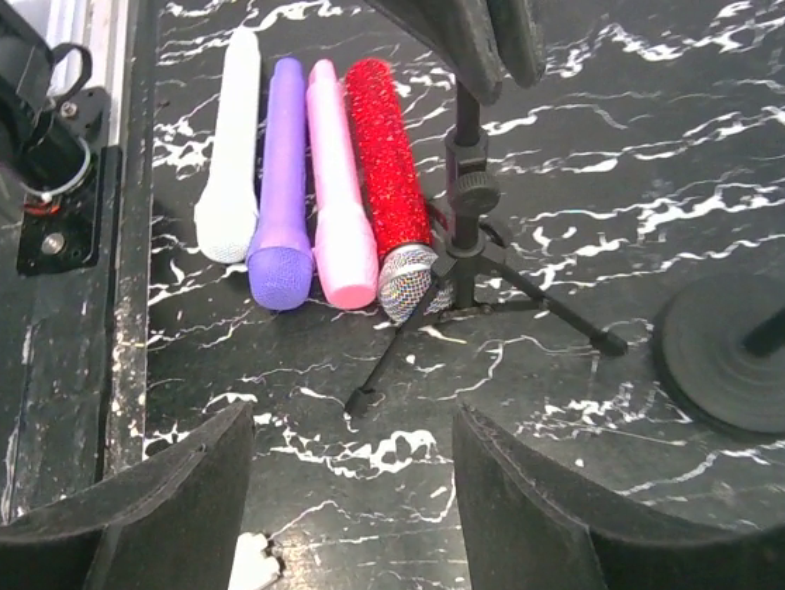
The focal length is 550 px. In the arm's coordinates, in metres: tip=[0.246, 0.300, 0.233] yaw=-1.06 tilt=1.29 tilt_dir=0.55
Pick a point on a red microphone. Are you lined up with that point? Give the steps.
Red microphone: pixel (401, 224)
Going straight down, the gripper lands at: (400, 516)
Error right in the picture ≈ 0.009 m
Error up in the picture ≈ 0.182 m
Picture right, in the arm's axes = (cos(yaw), sin(yaw)) = (cos(-1.06), sin(-1.06)) = (0.489, -0.872)
Picture up, in the arm's axes = (-sin(yaw), cos(yaw)) = (0.872, 0.489)
Move = error right × picture right + error up × picture up = 0.009 × (0.489, -0.872) + 0.182 × (0.872, 0.489) = (0.163, 0.081) m
New position = tip + move = (0.246, 0.300) + (0.163, 0.081) = (0.409, 0.381) m
Distance to move = √(0.163² + 0.081²) = 0.182 m
Lined up (within 0.02 m)? 0.182 ≥ 0.02, so no
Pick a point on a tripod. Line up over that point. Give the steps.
Tripod: pixel (476, 247)
Going straight down, the gripper lands at: (400, 516)
Error right in the picture ≈ 0.050 m
Error up in the picture ≈ 0.127 m
Picture right, in the arm's axes = (cos(yaw), sin(yaw)) = (cos(-1.06), sin(-1.06)) = (0.489, -0.872)
Picture up, in the arm's axes = (-sin(yaw), cos(yaw)) = (0.872, 0.489)
Move = error right × picture right + error up × picture up = 0.050 × (0.489, -0.872) + 0.127 × (0.872, 0.489) = (0.135, 0.019) m
New position = tip + move = (0.246, 0.300) + (0.135, 0.019) = (0.381, 0.319) m
Distance to move = √(0.135² + 0.019²) = 0.136 m
Lined up before moving (within 0.02 m)? 0.136 ≥ 0.02, so no
